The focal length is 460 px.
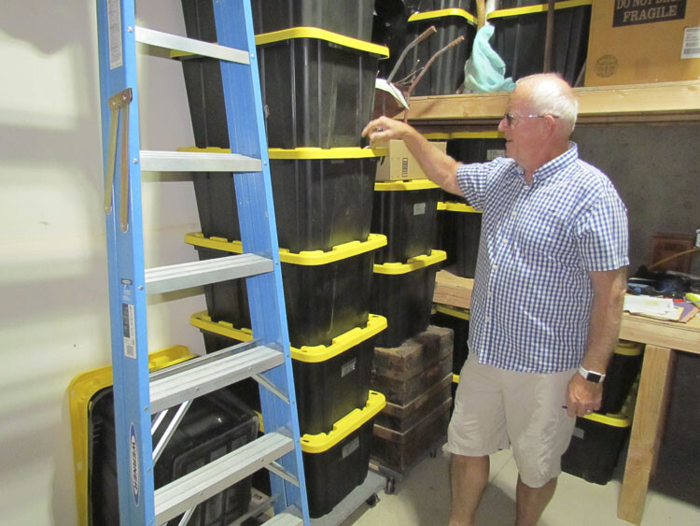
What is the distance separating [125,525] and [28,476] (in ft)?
1.99

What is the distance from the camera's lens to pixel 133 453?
102 cm

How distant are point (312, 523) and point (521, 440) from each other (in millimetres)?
773

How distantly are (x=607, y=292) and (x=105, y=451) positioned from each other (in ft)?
5.23

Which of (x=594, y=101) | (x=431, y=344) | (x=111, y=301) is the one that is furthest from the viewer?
(x=431, y=344)

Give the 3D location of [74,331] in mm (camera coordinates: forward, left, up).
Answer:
(1519, 906, -224)

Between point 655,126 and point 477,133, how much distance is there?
0.94 meters

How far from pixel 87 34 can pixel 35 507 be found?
151 centimetres

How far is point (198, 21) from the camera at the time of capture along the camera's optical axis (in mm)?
1514

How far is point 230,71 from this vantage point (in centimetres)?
121

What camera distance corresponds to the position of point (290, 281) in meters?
1.47

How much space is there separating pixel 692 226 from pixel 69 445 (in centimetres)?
282

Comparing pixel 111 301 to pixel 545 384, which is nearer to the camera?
pixel 111 301

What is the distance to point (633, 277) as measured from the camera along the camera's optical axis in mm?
2152

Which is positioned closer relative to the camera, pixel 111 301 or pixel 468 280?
pixel 111 301

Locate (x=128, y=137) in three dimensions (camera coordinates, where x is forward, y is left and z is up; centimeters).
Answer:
(93, 45, 25)

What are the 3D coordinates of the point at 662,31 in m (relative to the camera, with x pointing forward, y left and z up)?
(1.63, -1.10, 0.82)

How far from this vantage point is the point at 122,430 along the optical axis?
1.05 meters

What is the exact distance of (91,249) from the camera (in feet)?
5.00

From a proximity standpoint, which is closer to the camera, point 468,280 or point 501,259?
point 501,259

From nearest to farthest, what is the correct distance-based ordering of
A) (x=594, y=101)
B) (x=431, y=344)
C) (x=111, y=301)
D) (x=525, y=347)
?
(x=111, y=301) < (x=525, y=347) < (x=594, y=101) < (x=431, y=344)

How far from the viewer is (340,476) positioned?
1.70 m

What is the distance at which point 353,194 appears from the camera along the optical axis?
1.54m
